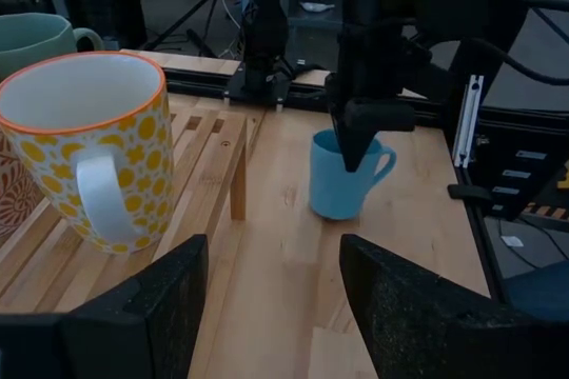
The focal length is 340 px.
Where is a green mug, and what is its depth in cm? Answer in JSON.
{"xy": [15, 40], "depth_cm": 28.2}
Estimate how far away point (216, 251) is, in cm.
43.0
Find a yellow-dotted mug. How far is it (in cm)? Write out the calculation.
Location: (80, 105)
Opposite edges: (72, 54), (98, 246)
Span in the image = sqrt((98 - 72)**2 + (246 - 54)**2) = 194 px
Physical span ~ 11.8 cm
Depth = focal length * physical span / span in the image = 340 * 11.8 / 194 = 20.7 cm
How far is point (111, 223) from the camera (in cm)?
16.4
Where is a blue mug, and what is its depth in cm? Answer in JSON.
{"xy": [340, 187], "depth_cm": 42.1}
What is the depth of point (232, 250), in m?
0.432
